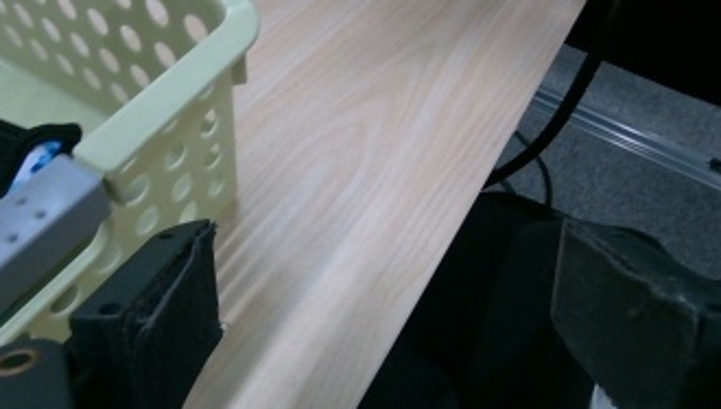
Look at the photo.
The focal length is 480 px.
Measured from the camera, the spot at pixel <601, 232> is 8.9 centimetres away.
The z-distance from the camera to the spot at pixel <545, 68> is 27.2 centimetres.
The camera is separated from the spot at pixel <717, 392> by 6.5 centimetres.
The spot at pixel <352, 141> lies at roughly 21.9 centimetres from the camera.
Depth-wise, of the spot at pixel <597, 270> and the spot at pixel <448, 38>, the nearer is the spot at pixel <597, 270>.
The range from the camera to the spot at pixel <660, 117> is 148.6 centimetres.
